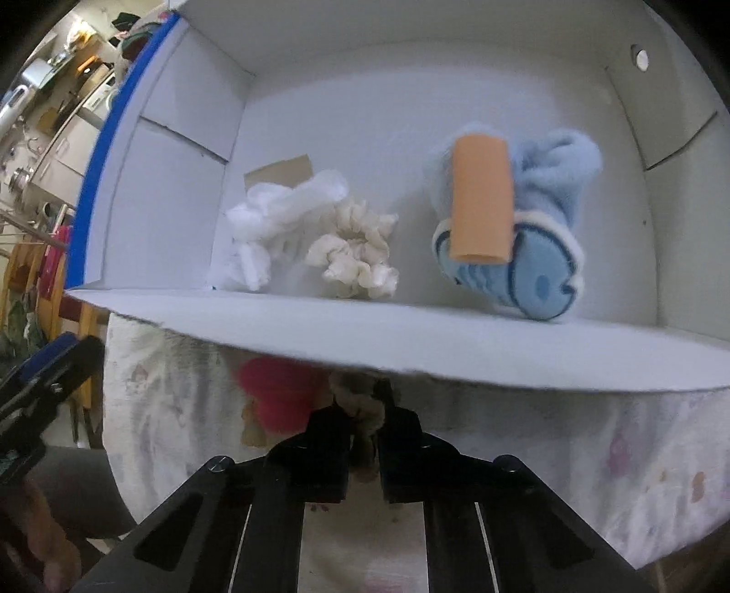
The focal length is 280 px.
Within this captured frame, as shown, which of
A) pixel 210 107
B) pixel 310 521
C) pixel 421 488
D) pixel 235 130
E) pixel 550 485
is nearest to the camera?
pixel 421 488

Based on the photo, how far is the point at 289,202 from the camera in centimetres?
12.9

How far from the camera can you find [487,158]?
83 mm

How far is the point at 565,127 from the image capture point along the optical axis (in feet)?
0.375

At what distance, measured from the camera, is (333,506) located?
129 millimetres

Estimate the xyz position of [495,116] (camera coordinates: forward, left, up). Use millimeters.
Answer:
(129, -83, 126)

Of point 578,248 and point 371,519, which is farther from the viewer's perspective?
point 371,519

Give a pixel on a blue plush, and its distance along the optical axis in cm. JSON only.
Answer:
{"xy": [542, 255], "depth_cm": 7.8}

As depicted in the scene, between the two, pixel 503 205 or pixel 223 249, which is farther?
pixel 223 249

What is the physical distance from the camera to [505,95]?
12.5 centimetres

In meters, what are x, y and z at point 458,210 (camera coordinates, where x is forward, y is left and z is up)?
(0.089, -0.033, 0.037)

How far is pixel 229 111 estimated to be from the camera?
0.568ft

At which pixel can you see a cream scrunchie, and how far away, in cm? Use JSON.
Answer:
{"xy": [356, 255], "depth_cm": 13.4}

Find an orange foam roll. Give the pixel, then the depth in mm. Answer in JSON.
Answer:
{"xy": [479, 200], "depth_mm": 84}

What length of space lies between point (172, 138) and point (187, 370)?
16.7 cm

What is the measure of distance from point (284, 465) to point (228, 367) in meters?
0.117

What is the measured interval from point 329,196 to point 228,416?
0.476 feet

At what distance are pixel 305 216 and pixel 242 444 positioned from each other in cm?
14.0

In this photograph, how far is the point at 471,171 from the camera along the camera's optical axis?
0.282ft

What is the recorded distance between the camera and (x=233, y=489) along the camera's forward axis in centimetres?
6.1
